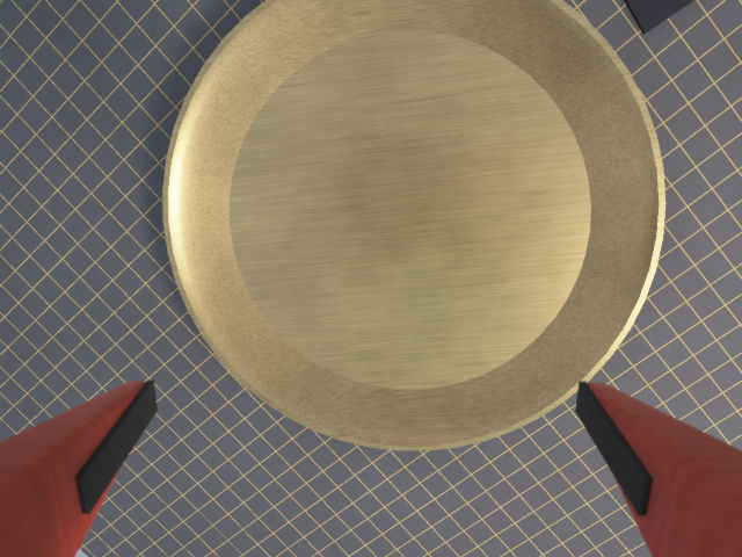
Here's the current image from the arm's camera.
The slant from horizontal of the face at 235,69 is 26°.
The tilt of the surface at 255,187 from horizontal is 0°.
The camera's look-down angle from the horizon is 74°.
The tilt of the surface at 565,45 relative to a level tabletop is 26°.
